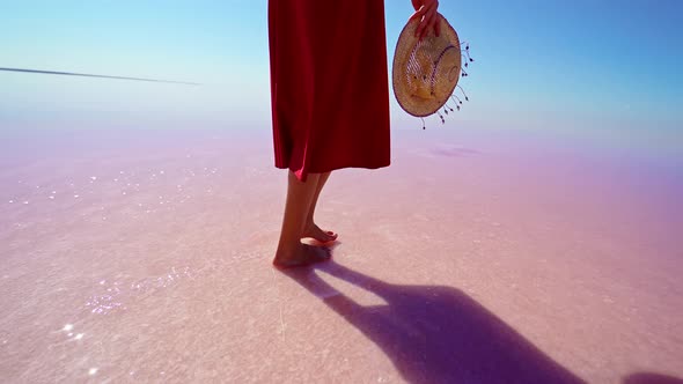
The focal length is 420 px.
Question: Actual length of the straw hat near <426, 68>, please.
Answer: 36 cm

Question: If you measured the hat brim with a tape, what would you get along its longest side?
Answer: 36 cm

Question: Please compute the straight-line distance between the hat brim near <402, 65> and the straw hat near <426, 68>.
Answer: 8 cm

